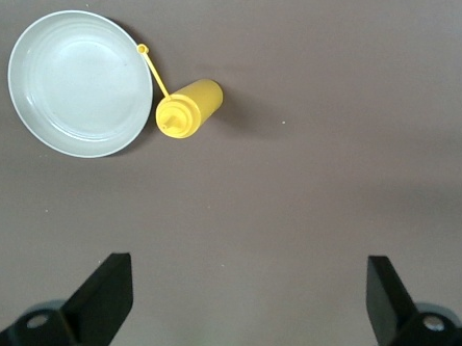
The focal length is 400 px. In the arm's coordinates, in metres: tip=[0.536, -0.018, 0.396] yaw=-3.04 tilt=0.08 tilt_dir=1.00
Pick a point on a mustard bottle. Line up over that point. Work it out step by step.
Mustard bottle: pixel (189, 108)
Spot straight below the gripper: (283, 110)
Error right in the picture ≈ -0.092 m
Error up in the picture ≈ 0.024 m
Picture right, in the arm's axes = (cos(yaw), sin(yaw)) = (cos(-3.04), sin(-3.04)) = (-0.995, -0.101)
Picture up, in the arm's axes = (-sin(yaw), cos(yaw)) = (0.101, -0.995)
Move = error right · picture right + error up · picture up = -0.092 · (-0.995, -0.101) + 0.024 · (0.101, -0.995) = (0.094, -0.015) m
New position = tip + move = (0.536, -0.018) + (0.094, -0.015) = (0.630, -0.033) m
Length of the move = √(0.094² + (-0.015)²) = 0.095 m
Lined up before the move (within 0.02 m)? 0.095 ≥ 0.02, so no
